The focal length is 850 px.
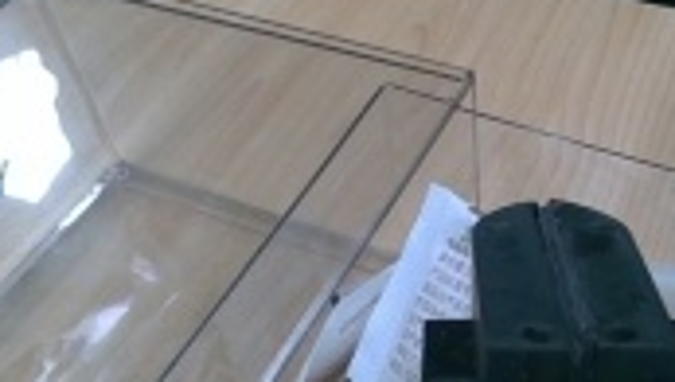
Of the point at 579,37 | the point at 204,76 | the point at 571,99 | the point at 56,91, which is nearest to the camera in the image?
the point at 204,76

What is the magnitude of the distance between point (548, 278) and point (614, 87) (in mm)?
352

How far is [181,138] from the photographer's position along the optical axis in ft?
1.256

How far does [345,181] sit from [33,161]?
0.593ft

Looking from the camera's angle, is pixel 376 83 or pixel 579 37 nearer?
pixel 376 83

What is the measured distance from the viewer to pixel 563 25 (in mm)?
457

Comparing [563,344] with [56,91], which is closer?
[563,344]

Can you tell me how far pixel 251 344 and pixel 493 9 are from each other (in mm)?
312

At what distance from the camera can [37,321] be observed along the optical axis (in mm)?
363

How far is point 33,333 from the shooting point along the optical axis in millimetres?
359

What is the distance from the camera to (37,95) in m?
0.361

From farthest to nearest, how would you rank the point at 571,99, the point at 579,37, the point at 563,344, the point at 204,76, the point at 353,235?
the point at 579,37 > the point at 571,99 > the point at 204,76 > the point at 353,235 > the point at 563,344

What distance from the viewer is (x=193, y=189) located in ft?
1.329

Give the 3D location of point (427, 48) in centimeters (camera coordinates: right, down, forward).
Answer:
(5.0, -7.6, 45.7)

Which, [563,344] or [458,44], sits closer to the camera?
[563,344]

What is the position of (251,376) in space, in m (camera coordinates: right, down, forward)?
(-0.021, 0.047, 0.220)

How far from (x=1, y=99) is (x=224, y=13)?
99 millimetres

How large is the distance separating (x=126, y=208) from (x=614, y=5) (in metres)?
0.282

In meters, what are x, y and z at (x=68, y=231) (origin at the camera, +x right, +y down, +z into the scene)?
(-0.118, 0.019, 0.398)

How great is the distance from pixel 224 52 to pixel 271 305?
0.412 ft

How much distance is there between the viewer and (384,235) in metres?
0.239

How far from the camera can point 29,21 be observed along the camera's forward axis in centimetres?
34.4

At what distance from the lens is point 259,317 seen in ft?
0.738
